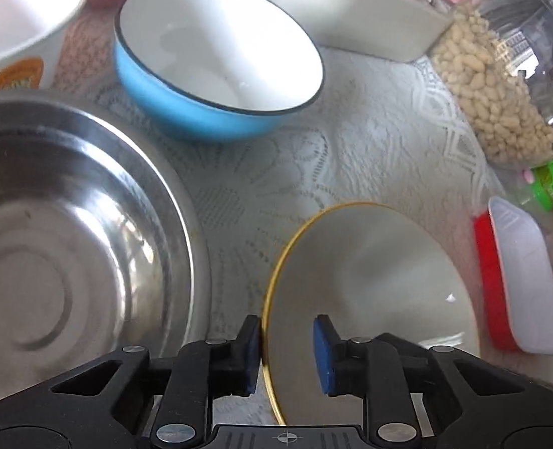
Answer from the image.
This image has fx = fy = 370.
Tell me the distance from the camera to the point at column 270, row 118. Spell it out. eight inches
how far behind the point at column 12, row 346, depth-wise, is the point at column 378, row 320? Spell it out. two inches
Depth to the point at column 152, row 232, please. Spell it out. seven inches
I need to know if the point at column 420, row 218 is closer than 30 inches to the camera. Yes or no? yes
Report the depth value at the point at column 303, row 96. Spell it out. nine inches
